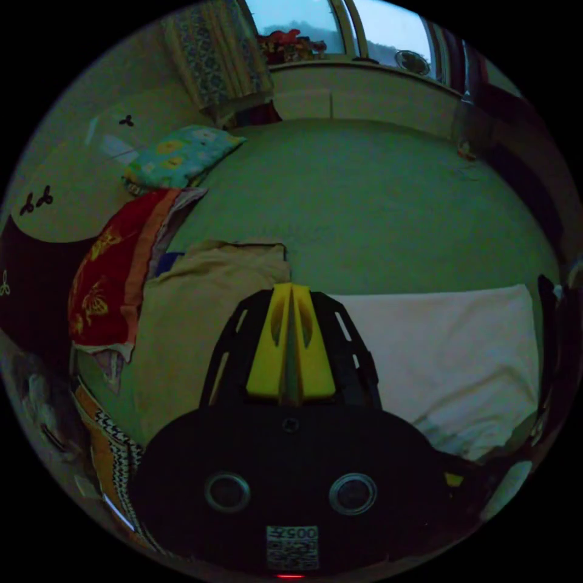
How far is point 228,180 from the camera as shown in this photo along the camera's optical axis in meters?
0.602

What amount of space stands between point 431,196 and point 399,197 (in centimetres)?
14.6

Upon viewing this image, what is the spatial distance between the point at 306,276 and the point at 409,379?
274mm

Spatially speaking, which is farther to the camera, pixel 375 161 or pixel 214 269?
pixel 375 161

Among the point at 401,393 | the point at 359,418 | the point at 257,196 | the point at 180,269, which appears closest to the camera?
the point at 359,418

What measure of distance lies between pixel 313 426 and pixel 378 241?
15.71 inches

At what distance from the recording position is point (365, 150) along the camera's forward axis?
1.878ft

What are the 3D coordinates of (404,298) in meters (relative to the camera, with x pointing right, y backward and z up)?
(0.213, -0.290, -0.002)

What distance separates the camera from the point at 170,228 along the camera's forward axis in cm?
49.8

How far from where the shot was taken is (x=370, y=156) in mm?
542

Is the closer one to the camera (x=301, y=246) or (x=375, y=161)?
(x=301, y=246)

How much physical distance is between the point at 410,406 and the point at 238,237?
21.29 inches

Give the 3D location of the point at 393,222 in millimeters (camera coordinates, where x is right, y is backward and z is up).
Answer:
(254, -372, 192)

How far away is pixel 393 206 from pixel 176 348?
0.629 meters

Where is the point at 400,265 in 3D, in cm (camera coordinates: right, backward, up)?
(22.8, -32.3, 6.9)

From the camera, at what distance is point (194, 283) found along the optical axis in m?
0.306

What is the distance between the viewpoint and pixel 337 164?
1.726ft

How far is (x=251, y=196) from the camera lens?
0.506 metres

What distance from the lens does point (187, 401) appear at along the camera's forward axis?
0.790 ft

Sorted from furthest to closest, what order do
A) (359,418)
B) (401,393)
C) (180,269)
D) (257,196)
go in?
(257,196), (180,269), (401,393), (359,418)

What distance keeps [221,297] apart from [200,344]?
0.094m

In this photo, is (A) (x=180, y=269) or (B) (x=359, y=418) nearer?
(B) (x=359, y=418)

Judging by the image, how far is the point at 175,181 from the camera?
52.8 centimetres
